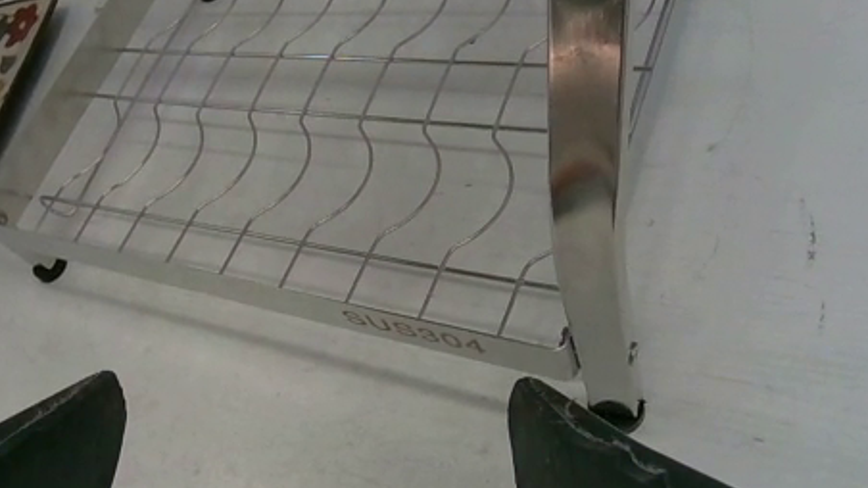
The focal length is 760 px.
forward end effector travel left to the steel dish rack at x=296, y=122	32.5 cm.
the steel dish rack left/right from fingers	Left: 2.8 cm.
